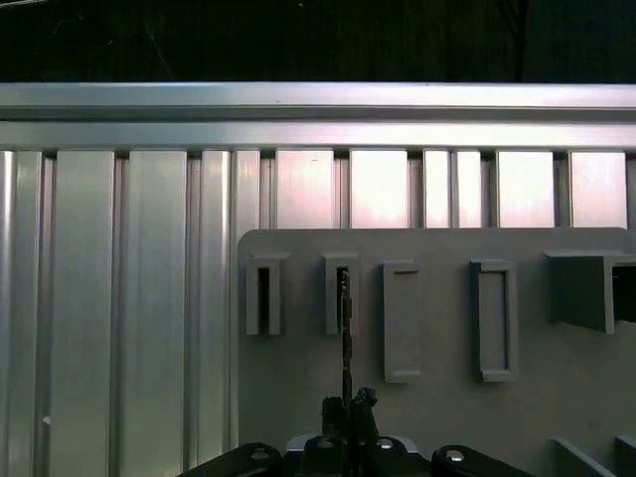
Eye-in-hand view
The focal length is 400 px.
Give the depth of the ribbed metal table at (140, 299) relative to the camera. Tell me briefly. 20.7 cm from the camera.
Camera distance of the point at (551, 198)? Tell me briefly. The depth is 21.0 cm.
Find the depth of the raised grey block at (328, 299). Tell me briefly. 19.1 cm.
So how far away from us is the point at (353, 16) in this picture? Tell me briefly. 102.9 cm or so.
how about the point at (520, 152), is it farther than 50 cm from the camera no
